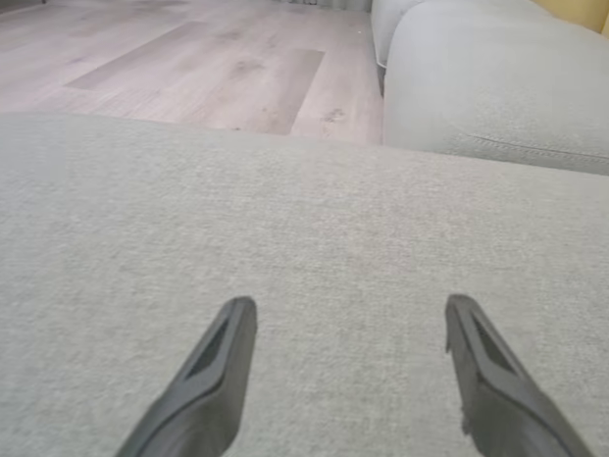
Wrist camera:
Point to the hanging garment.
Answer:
No hanging garment in view, so I can't say.
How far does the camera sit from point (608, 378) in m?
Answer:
~0.170 meters
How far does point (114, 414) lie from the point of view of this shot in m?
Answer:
~0.156 meters
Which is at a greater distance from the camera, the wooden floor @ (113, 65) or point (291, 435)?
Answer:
the wooden floor @ (113, 65)
